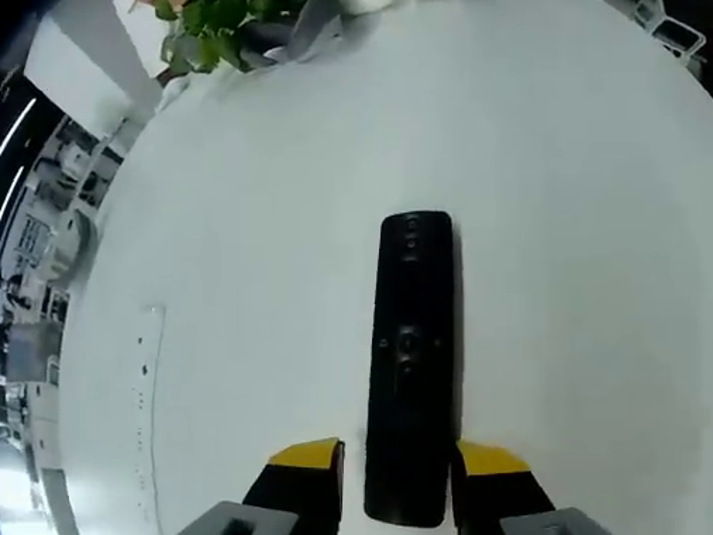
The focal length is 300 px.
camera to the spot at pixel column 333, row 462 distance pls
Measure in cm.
8.1 cm.
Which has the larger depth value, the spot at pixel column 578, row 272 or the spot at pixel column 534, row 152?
The spot at pixel column 534, row 152.
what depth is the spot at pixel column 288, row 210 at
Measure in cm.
21.6 cm.
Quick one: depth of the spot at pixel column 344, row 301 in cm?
17.1 cm.
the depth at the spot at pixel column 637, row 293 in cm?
10.6 cm.
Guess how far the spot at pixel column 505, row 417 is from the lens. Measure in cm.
11.7 cm.
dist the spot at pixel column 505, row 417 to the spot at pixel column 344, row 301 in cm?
10.8 cm.
